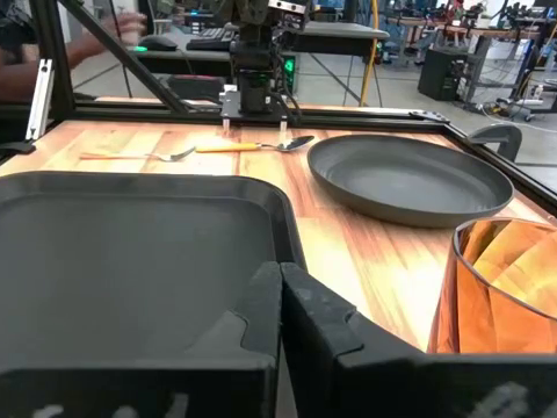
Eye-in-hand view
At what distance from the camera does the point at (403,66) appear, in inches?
226.9 inches.
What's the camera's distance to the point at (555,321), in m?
0.155 meters.
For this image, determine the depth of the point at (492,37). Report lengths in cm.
436.0 centimeters.
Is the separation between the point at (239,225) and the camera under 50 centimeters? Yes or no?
Yes.
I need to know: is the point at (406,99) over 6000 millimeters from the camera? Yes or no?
No.
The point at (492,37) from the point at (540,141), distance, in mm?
1481 millimeters.
